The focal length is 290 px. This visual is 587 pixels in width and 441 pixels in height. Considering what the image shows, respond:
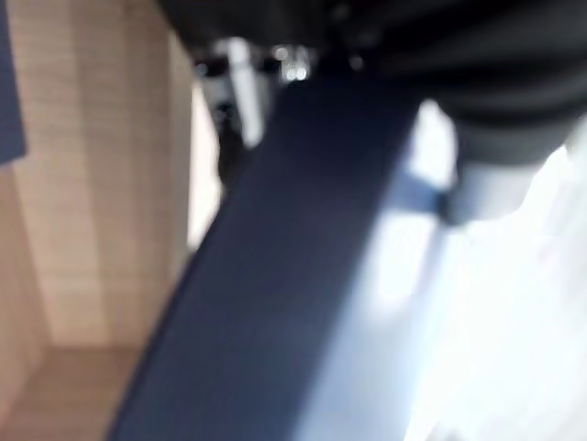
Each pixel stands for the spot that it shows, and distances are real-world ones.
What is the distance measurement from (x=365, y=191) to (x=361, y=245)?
14mm

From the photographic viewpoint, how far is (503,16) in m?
0.046

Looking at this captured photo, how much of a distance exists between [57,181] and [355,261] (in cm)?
47.8

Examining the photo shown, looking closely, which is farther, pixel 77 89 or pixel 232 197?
pixel 77 89

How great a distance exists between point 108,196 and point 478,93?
46.4 cm

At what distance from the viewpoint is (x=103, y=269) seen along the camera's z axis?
447 millimetres

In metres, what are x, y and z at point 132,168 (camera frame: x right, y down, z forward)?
(-0.232, -0.095, 0.399)

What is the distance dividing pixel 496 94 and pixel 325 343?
0.073m

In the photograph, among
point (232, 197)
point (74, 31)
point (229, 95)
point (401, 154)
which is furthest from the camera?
point (74, 31)

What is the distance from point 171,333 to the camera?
0.085m

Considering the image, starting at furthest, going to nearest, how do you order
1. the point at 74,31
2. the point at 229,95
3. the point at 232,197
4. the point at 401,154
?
the point at 74,31, the point at 229,95, the point at 232,197, the point at 401,154

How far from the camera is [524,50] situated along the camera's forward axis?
0.048 m

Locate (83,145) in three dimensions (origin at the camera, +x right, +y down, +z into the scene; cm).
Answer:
(-28.7, -12.1, 38.2)

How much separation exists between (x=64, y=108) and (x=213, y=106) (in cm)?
37.9

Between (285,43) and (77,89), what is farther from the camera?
(77,89)

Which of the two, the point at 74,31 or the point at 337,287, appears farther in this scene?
the point at 74,31

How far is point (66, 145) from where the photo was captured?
1.246ft

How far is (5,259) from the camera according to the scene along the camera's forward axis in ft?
1.267

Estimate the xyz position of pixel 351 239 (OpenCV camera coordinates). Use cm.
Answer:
(1.3, 0.1, 7.4)

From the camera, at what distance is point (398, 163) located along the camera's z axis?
0.227 feet

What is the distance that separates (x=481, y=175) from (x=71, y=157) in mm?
476

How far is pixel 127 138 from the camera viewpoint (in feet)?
1.263

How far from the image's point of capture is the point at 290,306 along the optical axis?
0.264 feet
